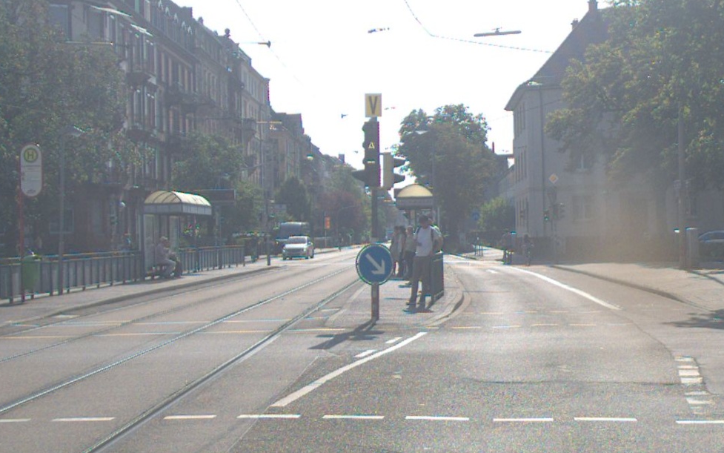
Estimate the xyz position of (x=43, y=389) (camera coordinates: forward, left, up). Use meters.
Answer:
(12.54, 3.21, -1.57)

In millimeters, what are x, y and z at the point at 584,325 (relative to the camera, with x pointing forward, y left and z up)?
(19924, -3734, -1583)

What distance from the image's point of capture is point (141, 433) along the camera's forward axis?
31.0 ft

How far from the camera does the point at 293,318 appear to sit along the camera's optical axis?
2235cm

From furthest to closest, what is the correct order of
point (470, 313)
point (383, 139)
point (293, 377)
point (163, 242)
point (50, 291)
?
point (163, 242), point (50, 291), point (470, 313), point (383, 139), point (293, 377)

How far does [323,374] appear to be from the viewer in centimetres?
1293

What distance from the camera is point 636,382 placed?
39.8 feet

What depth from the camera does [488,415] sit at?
9934mm

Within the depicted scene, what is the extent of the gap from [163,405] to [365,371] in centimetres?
295

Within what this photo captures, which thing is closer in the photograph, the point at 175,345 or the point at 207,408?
the point at 207,408

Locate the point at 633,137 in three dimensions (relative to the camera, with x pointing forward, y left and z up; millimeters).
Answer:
(56250, -12934, 4074)

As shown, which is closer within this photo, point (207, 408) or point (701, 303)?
point (207, 408)

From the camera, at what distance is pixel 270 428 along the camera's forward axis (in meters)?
9.45

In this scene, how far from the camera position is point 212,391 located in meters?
11.8

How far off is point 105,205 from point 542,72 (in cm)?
2840

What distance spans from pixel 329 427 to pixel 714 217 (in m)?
64.0

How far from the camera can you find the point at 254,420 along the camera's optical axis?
9921 millimetres

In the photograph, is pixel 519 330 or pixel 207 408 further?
pixel 519 330

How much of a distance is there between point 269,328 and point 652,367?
7.98 m

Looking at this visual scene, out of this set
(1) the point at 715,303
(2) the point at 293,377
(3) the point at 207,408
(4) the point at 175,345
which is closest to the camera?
(3) the point at 207,408

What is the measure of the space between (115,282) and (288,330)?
709 inches

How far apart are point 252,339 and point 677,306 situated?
1078 cm

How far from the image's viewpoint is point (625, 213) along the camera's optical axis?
7342 centimetres
